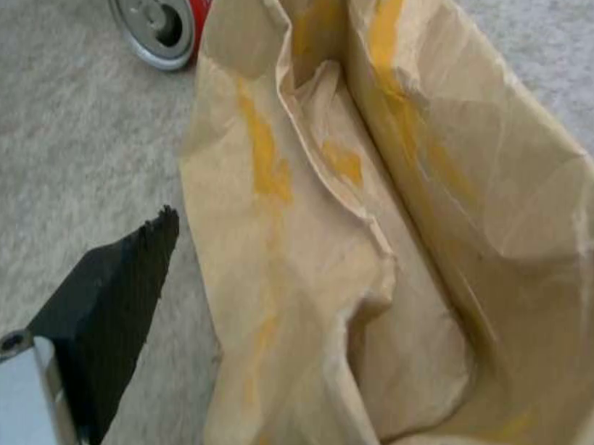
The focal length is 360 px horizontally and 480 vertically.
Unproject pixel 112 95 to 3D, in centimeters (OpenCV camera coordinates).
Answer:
(-11.8, -6.1, 22.5)

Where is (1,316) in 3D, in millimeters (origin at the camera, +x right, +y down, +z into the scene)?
(-137, 33, 162)

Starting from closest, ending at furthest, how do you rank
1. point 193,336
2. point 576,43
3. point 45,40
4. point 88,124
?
point 193,336
point 576,43
point 88,124
point 45,40

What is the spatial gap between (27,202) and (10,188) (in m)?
0.017

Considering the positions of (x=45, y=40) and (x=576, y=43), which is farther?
(x=45, y=40)

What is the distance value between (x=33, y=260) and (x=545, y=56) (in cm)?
26.6

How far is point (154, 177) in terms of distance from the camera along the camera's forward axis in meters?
0.186

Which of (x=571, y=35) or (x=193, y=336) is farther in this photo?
(x=571, y=35)

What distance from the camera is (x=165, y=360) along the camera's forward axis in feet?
0.460

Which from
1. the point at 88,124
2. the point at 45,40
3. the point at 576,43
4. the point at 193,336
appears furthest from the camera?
the point at 45,40

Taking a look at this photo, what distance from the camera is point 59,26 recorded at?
27.9cm

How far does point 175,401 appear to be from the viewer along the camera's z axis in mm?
132

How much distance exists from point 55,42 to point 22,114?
6.4 centimetres

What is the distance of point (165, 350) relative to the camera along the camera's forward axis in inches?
5.59

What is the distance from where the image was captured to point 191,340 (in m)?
0.142

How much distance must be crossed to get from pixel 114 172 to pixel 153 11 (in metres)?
0.077

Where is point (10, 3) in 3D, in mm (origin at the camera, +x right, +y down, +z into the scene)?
(-248, -142, 304)

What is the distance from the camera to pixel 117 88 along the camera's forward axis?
0.227m

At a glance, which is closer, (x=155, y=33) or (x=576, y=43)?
(x=576, y=43)

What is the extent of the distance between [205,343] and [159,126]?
0.108 meters

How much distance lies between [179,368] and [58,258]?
3.33 inches

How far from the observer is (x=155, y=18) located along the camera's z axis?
212 mm

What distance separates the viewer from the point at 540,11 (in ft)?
0.624
